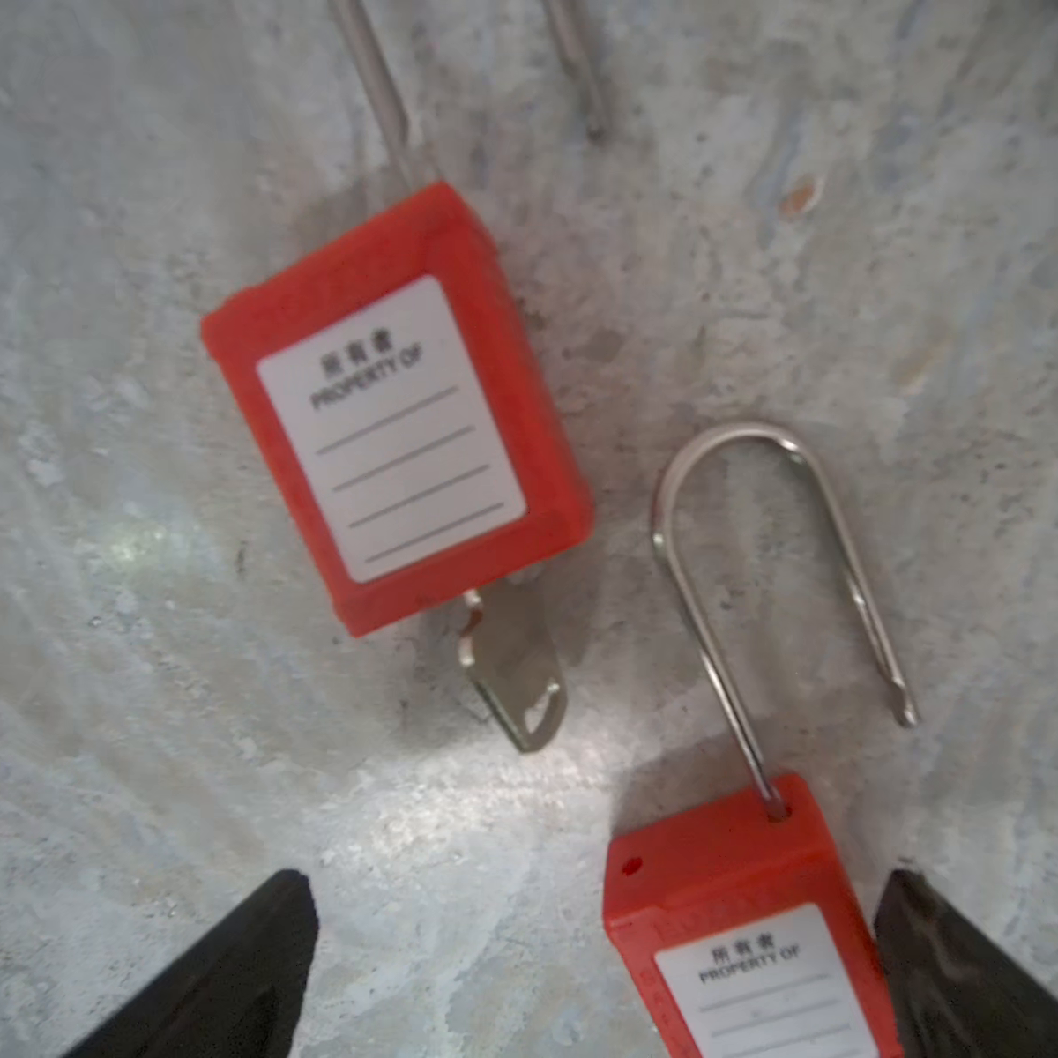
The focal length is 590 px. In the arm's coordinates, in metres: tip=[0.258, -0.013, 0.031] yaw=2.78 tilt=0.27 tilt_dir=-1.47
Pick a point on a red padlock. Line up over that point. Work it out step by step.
Red padlock: pixel (733, 915)
Spot straight below the gripper: (585, 822)
Gap right in the image ≈ 0.025 m
Gap up in the image ≈ 0.000 m
Image right, in the arm's axes = (cos(yaw), sin(yaw)) = (cos(2.78), sin(2.78)) = (-0.935, 0.354)
Image up, in the arm's axes = (-sin(yaw), cos(yaw)) = (-0.354, -0.935)
Move = gap right * image right + gap up * image up = 0.025 * (-0.935, 0.354) + 0.000 * (-0.354, -0.935) = (-0.023, 0.009) m
Target = tip + move = (0.258, -0.013) + (-0.023, 0.009) = (0.235, -0.004) m
Length of the move = sqrt((-0.023)^2 + 0.009^2) = 0.025 m
Already lined up (within 0.02 m)? 0.025 >= 0.02, so no
